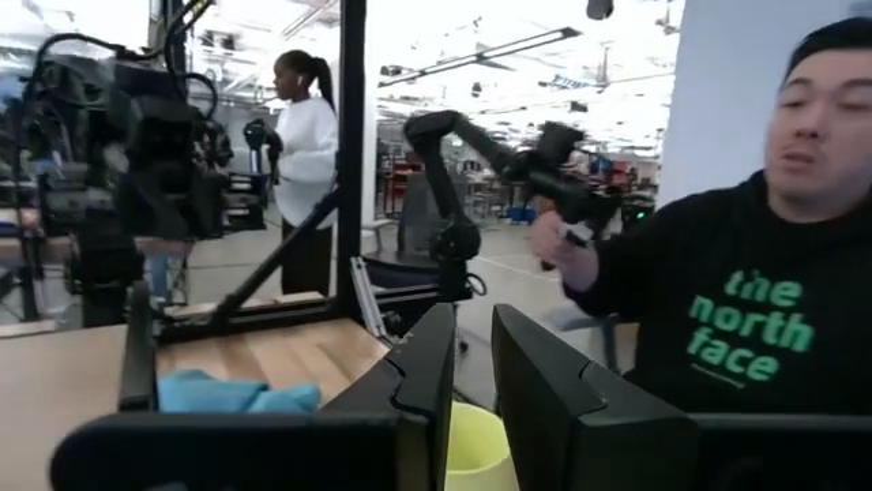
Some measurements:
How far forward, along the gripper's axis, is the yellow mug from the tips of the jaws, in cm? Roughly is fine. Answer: 17 centimetres.
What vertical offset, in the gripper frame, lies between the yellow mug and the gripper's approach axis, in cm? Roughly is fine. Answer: Down 19 centimetres.
